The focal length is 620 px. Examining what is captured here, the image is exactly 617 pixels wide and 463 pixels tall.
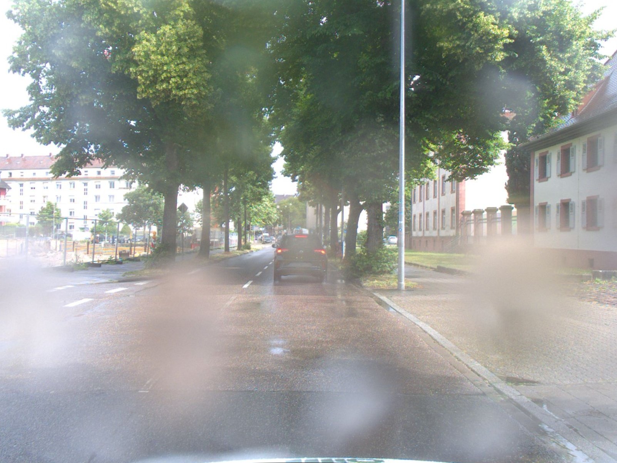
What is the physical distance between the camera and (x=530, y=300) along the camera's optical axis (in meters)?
13.6

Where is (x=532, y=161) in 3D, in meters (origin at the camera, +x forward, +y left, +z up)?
(40.12, -14.38, 4.26)

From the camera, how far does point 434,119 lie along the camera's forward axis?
71.0ft

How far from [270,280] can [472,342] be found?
11.8 meters

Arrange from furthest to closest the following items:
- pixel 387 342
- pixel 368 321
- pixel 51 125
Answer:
pixel 51 125 > pixel 368 321 > pixel 387 342

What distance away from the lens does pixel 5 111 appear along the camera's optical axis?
26.6 metres

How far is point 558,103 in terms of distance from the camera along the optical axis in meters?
20.8

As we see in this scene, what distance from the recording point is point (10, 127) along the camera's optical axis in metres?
26.8

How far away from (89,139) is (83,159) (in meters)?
0.90

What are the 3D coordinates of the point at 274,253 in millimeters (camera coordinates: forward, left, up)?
(19622, 1070, -662)

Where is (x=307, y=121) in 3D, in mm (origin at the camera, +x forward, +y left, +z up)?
(36059, 66, 6054)

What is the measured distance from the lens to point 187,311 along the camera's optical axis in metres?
11.9

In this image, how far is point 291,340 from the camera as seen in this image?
867 centimetres

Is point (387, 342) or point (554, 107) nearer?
point (387, 342)

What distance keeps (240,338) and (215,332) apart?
0.67 m

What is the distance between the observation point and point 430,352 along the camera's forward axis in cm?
795

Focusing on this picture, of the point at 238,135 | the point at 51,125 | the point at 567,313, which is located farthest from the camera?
the point at 238,135

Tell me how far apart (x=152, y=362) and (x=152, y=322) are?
12.2ft

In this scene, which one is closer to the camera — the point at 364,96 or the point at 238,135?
the point at 364,96

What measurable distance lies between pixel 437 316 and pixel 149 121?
18.0 metres

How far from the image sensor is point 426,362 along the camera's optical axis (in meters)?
7.09

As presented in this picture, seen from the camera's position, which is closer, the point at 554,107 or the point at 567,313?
the point at 567,313

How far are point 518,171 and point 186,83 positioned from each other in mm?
29572
